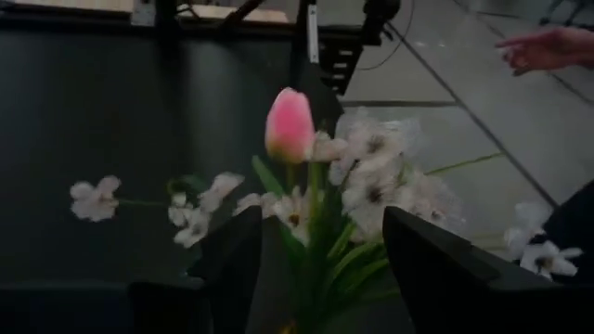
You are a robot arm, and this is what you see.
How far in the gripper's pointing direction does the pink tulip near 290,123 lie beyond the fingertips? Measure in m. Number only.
0.081

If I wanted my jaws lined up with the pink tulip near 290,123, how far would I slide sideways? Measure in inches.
0.6 to the left

